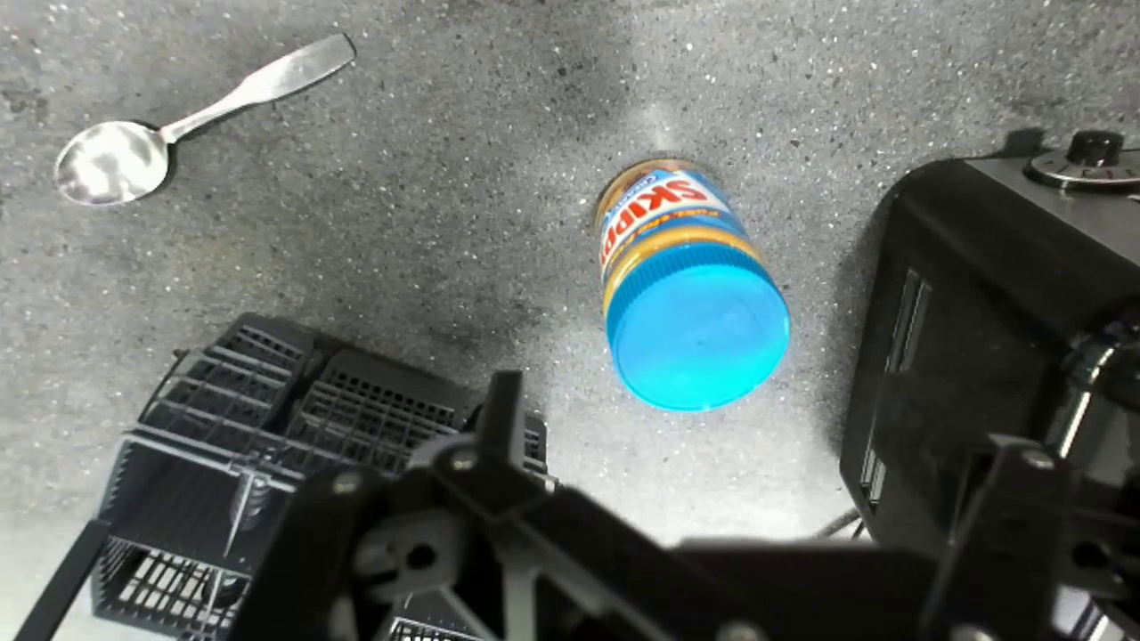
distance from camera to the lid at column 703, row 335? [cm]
25.4 centimeters
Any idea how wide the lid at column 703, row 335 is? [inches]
2.7 inches
